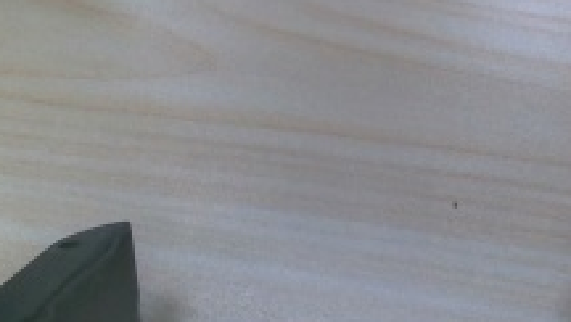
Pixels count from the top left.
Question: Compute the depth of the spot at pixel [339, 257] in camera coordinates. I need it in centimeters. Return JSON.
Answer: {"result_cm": 13.8}

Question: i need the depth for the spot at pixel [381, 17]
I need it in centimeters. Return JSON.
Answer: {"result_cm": 18.2}

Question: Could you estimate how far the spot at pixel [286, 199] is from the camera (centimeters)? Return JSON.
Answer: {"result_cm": 14.8}

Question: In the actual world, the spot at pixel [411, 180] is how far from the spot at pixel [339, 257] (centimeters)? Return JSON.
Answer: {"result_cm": 2.9}

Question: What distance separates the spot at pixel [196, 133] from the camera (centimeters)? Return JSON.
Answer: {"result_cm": 16.2}

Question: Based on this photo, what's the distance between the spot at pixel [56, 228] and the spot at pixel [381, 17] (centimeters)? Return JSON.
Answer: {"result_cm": 11.2}

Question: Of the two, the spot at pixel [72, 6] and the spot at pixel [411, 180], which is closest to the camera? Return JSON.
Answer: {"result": "spot at pixel [411, 180]"}

